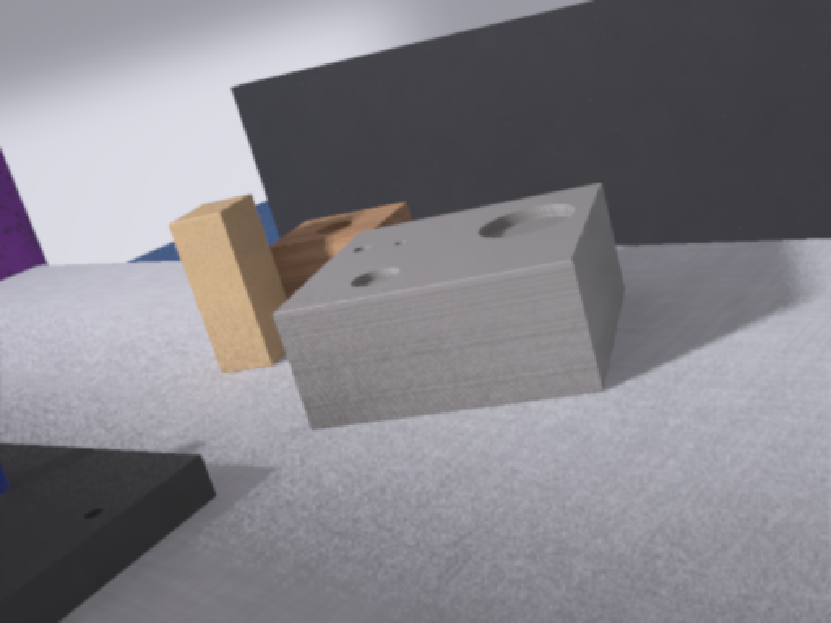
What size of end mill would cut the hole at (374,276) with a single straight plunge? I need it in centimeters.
2.4 centimetres
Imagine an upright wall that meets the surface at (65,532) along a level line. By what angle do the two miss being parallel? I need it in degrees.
90 degrees
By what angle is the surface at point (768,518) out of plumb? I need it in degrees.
90 degrees
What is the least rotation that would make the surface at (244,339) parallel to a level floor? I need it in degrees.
90 degrees
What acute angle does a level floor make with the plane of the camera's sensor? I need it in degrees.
73 degrees
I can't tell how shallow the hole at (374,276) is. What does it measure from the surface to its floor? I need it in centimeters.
0.4 centimetres
